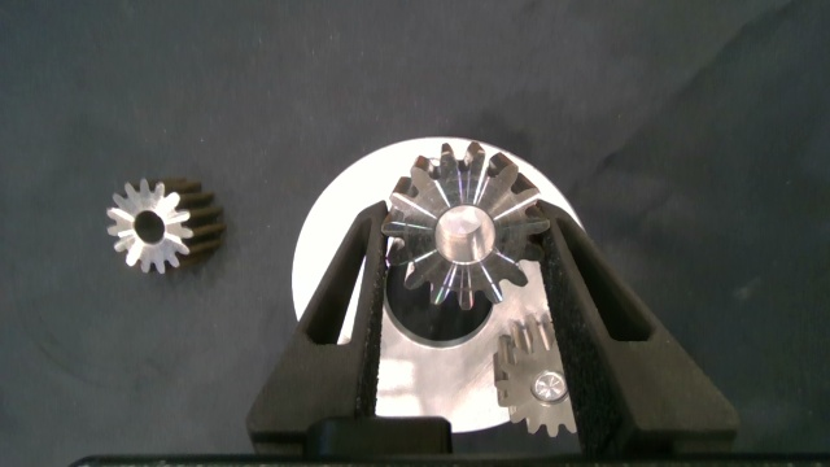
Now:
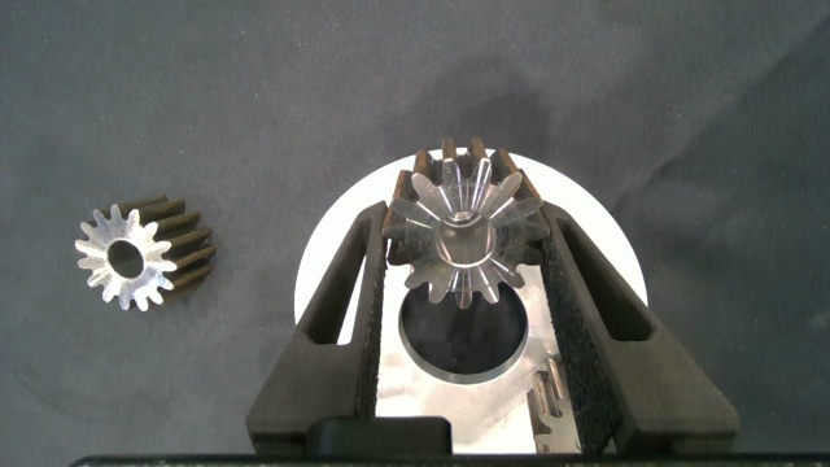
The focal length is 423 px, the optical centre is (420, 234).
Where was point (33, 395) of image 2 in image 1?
[50, 360]
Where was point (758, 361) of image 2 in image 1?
[693, 329]
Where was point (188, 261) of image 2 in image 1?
[203, 232]
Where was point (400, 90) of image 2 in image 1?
[389, 91]
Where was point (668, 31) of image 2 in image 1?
[608, 48]
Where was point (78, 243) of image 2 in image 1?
[110, 210]
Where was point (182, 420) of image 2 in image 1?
[184, 385]
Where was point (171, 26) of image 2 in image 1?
[201, 35]
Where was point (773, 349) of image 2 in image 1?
[705, 318]
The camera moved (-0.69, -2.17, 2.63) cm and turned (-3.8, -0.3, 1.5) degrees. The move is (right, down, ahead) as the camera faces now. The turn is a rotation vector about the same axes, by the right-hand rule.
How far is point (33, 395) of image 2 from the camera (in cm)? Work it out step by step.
In image 1: (50, 360)
Lens distortion: small
Without the rotation = (50, 360) rotated by (3.8, 0.3, -1.5) degrees = (63, 339)
Disparity in y = 339 - 395 = -56 px
Pixels from centre = 339 - 234 = 105 px
Depth = (focal length * move down - pixels from centre * move ahead) / disparity = (423 * (-2.17) - 105 * 2.63) / (-56) = (-917.91 - 276.15) / (-56) = -1194.06 / (-56) = 21.3 cm
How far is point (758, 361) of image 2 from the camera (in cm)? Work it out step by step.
In image 1: (693, 329)
Lens distortion: small
Without the rotation = (693, 329) rotated by (3.8, 0.3, -1.5) degrees = (695, 293)
Disparity in y = 293 - 361 = -68 px
Pixels from centre = 293 - 234 = 59 px
Depth = (focal length * move down - pixels from centre * move ahead) / disparity = (423 * (-2.17) - 59 * 2.63) / (-68) = (-917.91 - 155.17) / (-68) = -1073.08 / (-68) = 15.8 cm
